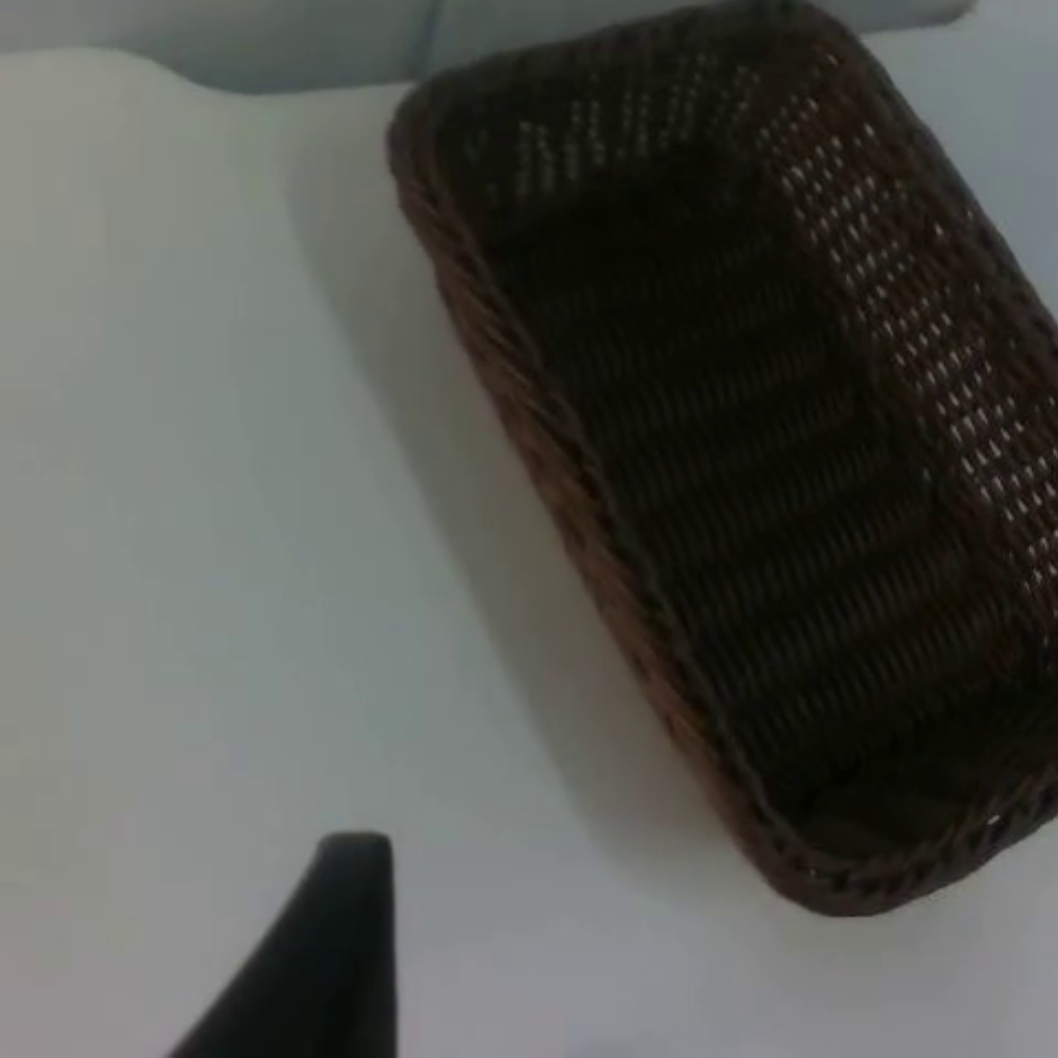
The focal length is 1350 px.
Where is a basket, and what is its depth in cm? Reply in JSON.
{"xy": [776, 441], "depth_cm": 48.9}
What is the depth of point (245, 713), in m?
0.415
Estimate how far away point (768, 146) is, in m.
0.521
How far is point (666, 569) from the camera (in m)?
0.457
